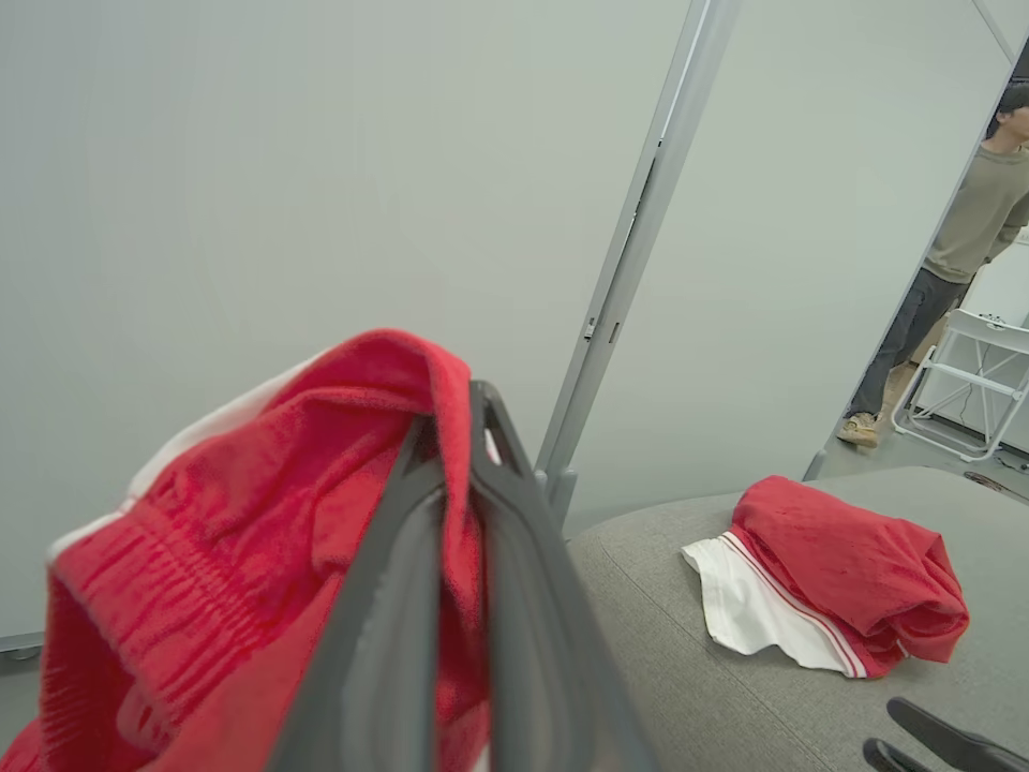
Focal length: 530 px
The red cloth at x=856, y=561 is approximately 0.11 metres in width.
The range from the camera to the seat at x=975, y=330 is 2.70 metres.
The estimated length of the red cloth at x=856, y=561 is 0.22 metres.
